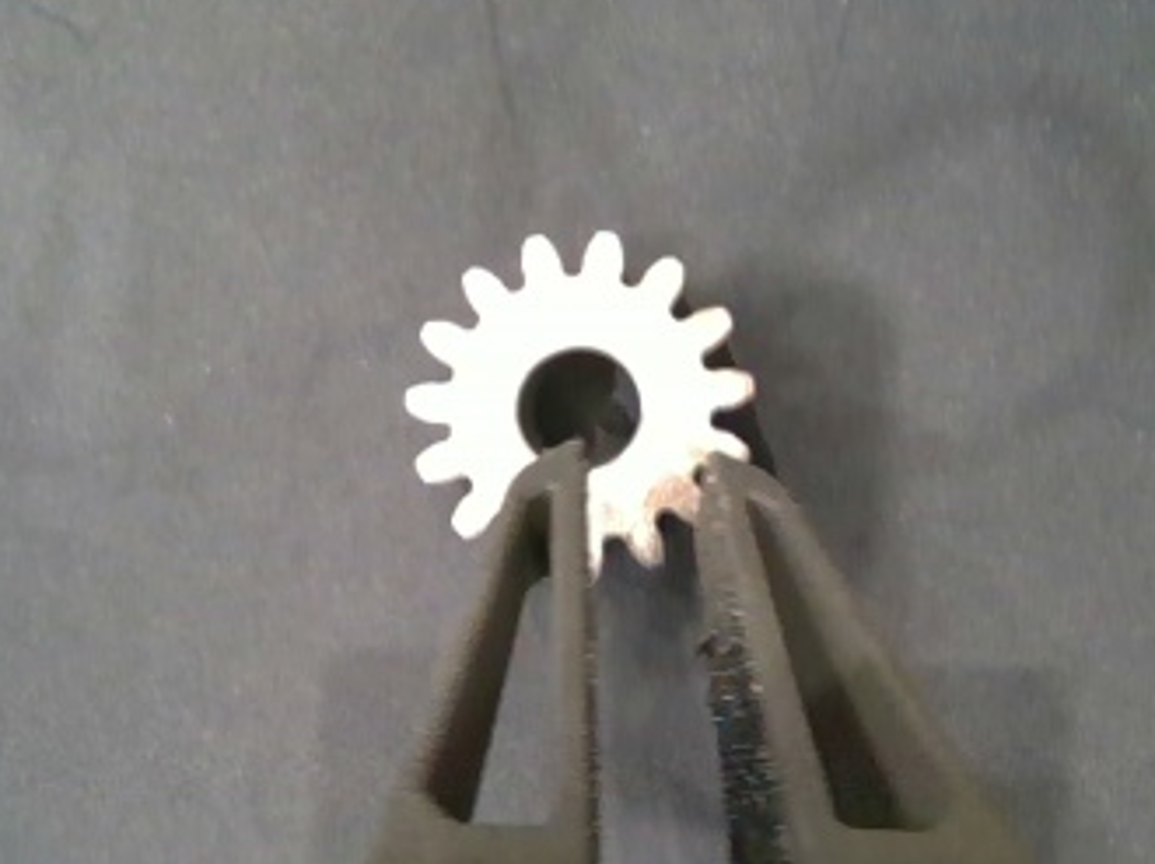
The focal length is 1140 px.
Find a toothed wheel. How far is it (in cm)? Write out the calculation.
Position in the image: (586, 327)
Endpoints: (437, 356), (740, 440)
Apparent span = √((740 − 437)² + (440 − 356)²) = 314 px
Real span ≈ 3.9 cm
Distance from the camera = focal length × real span / apparent span = 1140 × 3.9 / 314 = 14.2 cm
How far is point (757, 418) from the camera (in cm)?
16.4
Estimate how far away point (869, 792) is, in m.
0.087
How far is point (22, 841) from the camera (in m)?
0.181
